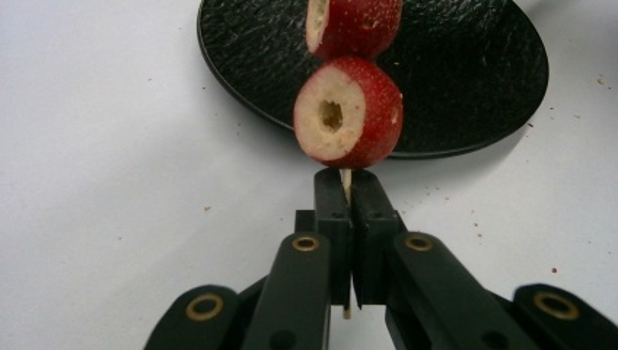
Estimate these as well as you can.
Q1. Report the depth value at the red fruit at (349, 107).
A1. roughly 8.0cm

Q2. Report the depth value at the black textured plate at (464, 60).
A2. roughly 19.4cm

Q3. Would you mind estimating how wide the red fruit at (349, 107) is?
A3. roughly 3.1cm

